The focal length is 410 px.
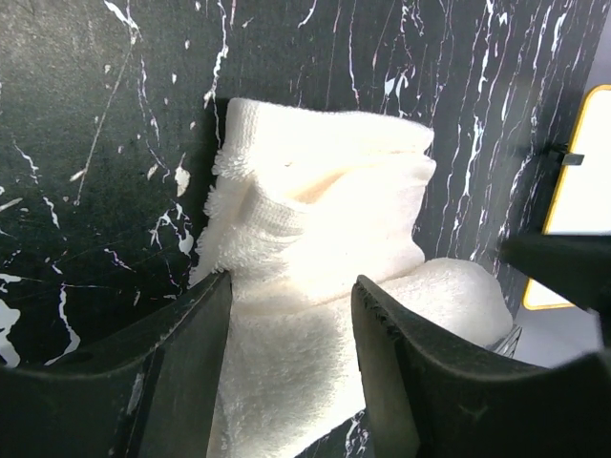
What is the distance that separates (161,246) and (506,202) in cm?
41.3

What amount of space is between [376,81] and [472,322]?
0.125 m

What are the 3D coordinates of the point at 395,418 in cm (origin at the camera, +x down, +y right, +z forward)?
(4.2, 2.0, 9.2)

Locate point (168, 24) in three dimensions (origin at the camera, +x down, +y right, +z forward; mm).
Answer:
(-57, -38, 113)

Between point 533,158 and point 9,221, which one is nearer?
point 9,221

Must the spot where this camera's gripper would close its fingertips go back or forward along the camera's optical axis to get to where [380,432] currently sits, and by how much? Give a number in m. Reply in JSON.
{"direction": "back", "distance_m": 0.039}

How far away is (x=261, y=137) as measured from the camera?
134 millimetres

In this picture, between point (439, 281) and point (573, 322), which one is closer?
point (439, 281)

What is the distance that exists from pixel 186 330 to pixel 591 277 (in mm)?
193

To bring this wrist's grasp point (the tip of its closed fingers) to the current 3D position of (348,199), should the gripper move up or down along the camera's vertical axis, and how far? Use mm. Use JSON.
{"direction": "up", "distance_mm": 32}

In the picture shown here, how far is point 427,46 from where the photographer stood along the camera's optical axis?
22.5 cm

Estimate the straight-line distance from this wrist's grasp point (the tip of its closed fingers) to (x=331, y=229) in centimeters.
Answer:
3.3

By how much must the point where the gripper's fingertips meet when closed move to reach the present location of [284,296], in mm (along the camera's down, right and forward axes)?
(6, -1, 9)

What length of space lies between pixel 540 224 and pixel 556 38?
26.3cm

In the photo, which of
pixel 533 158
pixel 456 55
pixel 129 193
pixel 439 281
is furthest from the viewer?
pixel 533 158

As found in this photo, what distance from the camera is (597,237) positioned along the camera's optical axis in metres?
0.189

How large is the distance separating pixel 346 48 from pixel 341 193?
0.204ft

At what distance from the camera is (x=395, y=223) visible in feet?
0.676

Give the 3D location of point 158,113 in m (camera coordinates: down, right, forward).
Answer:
(-0.034, -0.043, 0.119)

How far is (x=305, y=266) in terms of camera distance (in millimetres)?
162

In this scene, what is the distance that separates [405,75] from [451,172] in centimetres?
10.9

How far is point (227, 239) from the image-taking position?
140 mm

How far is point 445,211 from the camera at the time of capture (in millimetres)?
315

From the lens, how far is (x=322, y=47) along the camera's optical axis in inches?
6.41

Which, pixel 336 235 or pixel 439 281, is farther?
pixel 439 281

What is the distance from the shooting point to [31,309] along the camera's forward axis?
0.106 m

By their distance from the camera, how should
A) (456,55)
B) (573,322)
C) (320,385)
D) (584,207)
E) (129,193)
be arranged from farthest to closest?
(573,322)
(584,207)
(456,55)
(320,385)
(129,193)
